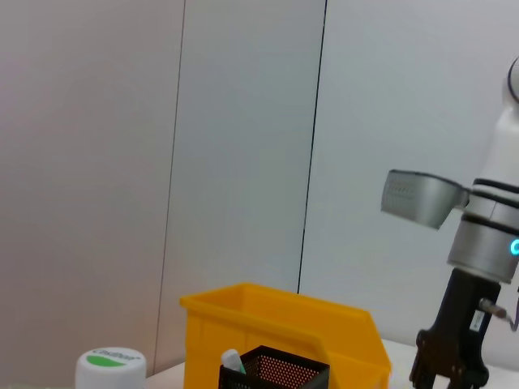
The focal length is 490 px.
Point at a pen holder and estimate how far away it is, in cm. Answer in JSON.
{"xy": [276, 374], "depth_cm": 46.1}
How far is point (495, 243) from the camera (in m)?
0.446
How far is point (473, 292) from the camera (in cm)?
45.8
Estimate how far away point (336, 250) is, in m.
0.952
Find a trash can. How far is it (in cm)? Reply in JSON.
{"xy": [276, 328], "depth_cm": 51.0}
